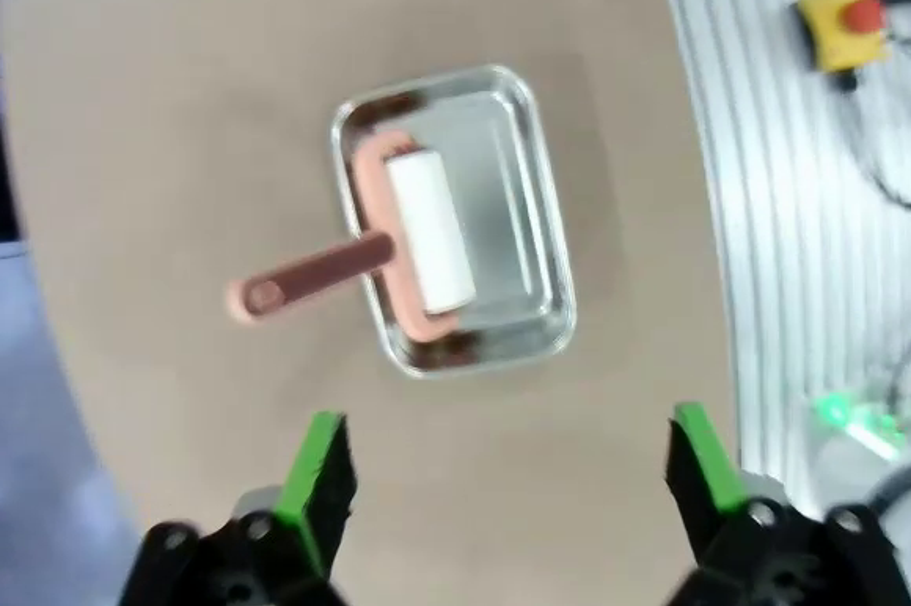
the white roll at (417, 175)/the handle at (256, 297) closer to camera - the handle
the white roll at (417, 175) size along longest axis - 4.1 inches
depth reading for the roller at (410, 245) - 14.1 inches
